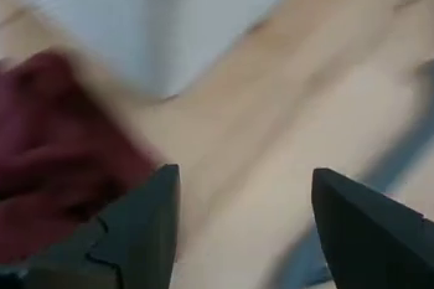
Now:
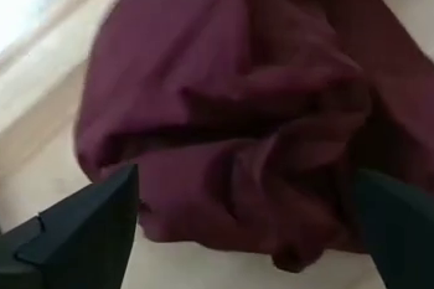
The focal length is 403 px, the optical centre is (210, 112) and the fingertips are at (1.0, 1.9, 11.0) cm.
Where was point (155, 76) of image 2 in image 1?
out of view
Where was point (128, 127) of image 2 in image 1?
out of view
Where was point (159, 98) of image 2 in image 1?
out of view
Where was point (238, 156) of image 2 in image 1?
[21, 205]
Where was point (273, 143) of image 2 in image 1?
[42, 195]
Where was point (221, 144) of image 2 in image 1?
[7, 200]
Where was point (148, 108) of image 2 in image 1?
out of view
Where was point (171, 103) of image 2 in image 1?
out of view
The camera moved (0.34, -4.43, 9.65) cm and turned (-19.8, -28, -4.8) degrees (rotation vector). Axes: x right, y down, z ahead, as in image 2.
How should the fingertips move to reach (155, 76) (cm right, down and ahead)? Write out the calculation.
In image 1: out of view, so can't triangulate
Depth by eye ≈ 14.8 cm
Right of the camera = (x - centre x) × depth / focal length = (155 - 210) × 14.8 / 403 = -2.0 cm
Down from the camera = (y - centre y) × depth / focal length = (76 - 112) × 14.8 / 403 = -1.3 cm
From the fingertips = (right, down, depth) - fingertips = (-2.0, -1.3, 14.8) - (1.0, 1.9, 11.0) = (-3.0, -3.2, 3.8) cm
Between the fingers? no
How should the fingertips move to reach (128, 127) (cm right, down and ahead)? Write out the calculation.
In image 1: out of view, so can't triangulate
Depth by eye ≈ 15.1 cm
Right of the camera = (x - centre x) × depth / focal length = (128 - 210) × 15.1 / 403 = -3.1 cm
Down from the camera = (y - centre y) × depth / focal length = (127 - 112) × 15.1 / 403 = 0.6 cm
From the fingertips = (right, down, depth) - fingertips = (-3.1, 0.6, 15.1) - (1.0, 1.9, 11.0) = (-4.1, -1.3, 4.1) cm
Between the fingers? no
